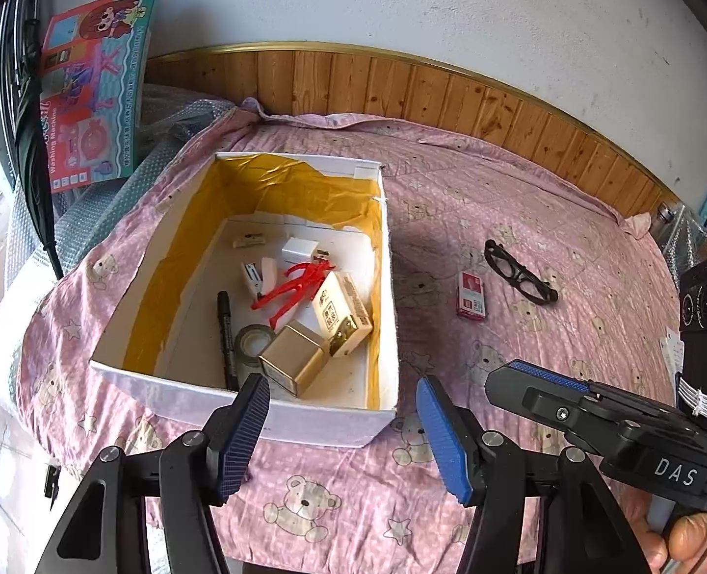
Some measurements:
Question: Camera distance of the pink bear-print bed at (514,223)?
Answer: 52.1 cm

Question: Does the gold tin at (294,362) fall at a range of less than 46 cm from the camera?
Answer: yes

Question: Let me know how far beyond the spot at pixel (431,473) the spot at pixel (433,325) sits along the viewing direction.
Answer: 11.1 cm

